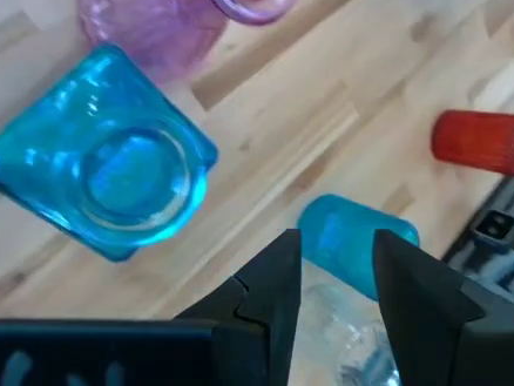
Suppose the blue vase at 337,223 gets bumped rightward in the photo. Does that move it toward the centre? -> No
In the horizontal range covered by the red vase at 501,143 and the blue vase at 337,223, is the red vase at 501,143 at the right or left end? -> Right
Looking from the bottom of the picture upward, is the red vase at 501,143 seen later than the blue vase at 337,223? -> Yes
